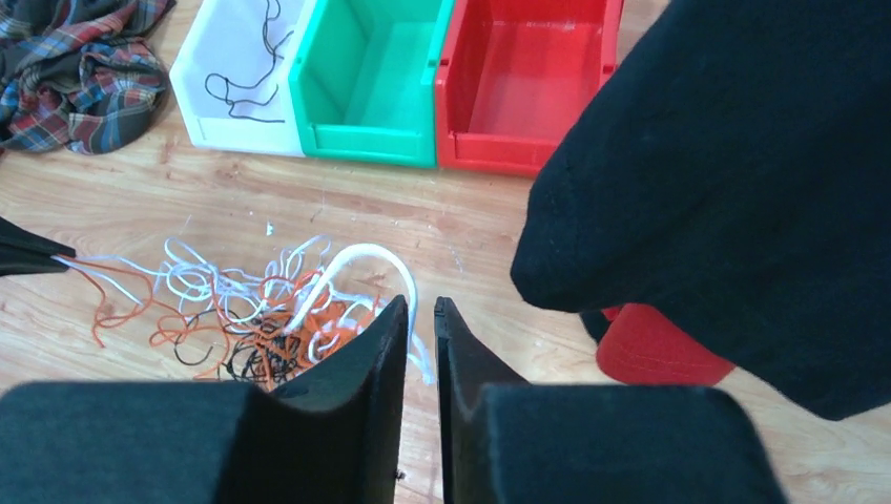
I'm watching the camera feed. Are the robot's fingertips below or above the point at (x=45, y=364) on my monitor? above
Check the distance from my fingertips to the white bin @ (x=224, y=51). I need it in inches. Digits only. 15.8
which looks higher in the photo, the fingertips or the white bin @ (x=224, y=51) the white bin @ (x=224, y=51)
